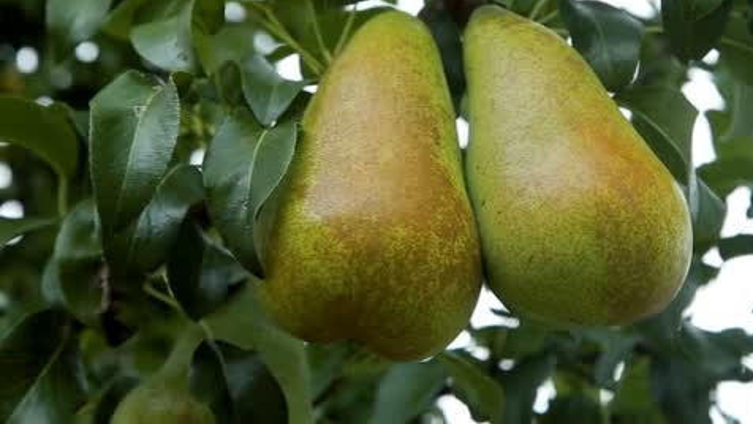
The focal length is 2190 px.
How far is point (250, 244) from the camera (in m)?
0.666
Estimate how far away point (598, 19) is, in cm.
78.5
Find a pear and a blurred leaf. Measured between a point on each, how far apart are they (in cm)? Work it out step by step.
Pear: pixel (375, 204), depth ≈ 66.7 cm
Blurred leaf: pixel (130, 146), depth ≈ 69.5 cm
Difference across the image ≈ 8.1 cm
Depth difference = 69.5 - 66.7 = 2.8 cm
Total distance = √(difference across the image² + depth difference²) = √(8.1² + 2.8²) = 8.6 cm
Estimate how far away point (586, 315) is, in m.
0.688
